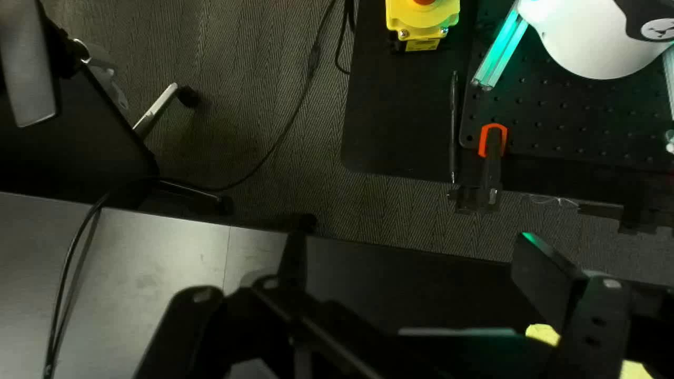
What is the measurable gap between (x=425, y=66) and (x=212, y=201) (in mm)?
1060

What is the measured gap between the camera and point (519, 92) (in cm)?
46.5

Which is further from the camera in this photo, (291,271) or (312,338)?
(291,271)

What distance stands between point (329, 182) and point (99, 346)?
2.888 ft

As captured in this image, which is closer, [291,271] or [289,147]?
[291,271]

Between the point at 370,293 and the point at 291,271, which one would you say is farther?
the point at 370,293

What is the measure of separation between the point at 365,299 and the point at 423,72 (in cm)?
33.0

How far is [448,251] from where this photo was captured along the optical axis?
4.334 feet

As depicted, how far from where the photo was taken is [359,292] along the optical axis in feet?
1.887

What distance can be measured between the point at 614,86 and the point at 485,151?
0.169 meters

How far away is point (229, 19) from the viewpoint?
1435 mm

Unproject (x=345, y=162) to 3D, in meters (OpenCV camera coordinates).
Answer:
(0.009, -0.037, 0.504)

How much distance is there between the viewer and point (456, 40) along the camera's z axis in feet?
1.587

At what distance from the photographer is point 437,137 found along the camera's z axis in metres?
0.488

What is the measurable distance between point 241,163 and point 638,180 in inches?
47.80

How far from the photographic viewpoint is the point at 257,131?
1424 millimetres

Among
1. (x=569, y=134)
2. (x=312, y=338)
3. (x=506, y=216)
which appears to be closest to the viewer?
(x=312, y=338)

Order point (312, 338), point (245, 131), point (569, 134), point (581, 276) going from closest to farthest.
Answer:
1. point (312, 338)
2. point (581, 276)
3. point (569, 134)
4. point (245, 131)

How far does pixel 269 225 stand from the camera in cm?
141.7

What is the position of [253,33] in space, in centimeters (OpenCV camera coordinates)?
(-31.4, -58.2, 142.3)

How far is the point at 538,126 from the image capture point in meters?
0.462

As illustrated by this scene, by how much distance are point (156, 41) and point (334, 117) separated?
75.4 centimetres

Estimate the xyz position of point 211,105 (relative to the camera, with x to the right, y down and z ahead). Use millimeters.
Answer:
(-478, -322, 1450)
